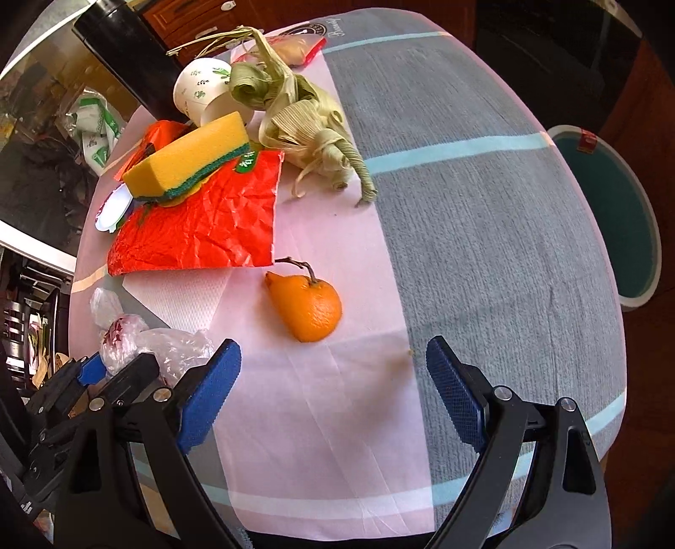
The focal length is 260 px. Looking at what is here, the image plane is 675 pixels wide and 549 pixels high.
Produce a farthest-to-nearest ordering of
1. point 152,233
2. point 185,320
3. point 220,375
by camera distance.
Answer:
point 185,320
point 152,233
point 220,375

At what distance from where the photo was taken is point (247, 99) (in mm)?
159

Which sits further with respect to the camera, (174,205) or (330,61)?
(330,61)

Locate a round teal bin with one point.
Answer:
(612, 216)

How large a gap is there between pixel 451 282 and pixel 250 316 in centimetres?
11.8

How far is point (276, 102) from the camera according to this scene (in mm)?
150

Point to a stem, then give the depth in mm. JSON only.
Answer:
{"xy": [311, 272], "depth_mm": 147}

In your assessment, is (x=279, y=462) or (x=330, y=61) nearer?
(x=279, y=462)

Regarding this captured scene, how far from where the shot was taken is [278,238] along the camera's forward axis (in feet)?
0.533

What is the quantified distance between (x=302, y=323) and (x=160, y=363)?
9.0cm

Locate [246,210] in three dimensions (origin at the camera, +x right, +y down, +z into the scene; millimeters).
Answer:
(-47, -33, 131)

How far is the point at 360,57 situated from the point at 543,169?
0.214 m

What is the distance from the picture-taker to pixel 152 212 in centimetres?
14.8

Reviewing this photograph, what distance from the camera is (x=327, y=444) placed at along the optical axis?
4.75 inches

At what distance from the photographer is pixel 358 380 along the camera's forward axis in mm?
128

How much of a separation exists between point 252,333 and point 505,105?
0.269 m

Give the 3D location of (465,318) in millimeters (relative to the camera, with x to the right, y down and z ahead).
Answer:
(69, 24, 123)

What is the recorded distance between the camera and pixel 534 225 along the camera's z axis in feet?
0.409

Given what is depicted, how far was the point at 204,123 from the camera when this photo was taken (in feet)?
0.567
